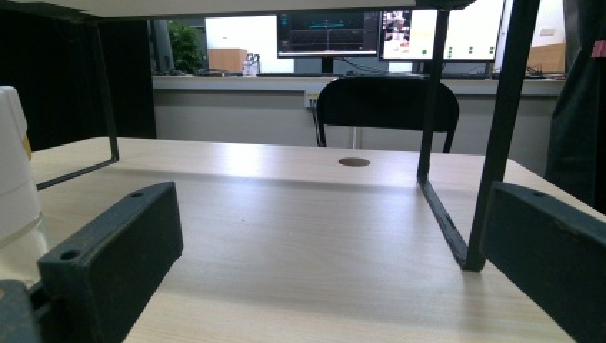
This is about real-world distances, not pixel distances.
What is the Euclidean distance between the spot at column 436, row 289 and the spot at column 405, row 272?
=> About 0.03 m, straight-line.
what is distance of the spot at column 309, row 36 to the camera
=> 1.83 m.
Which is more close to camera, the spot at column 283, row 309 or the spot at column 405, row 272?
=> The spot at column 283, row 309, it seems.
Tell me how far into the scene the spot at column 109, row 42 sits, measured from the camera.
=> Looks like 1.36 m.
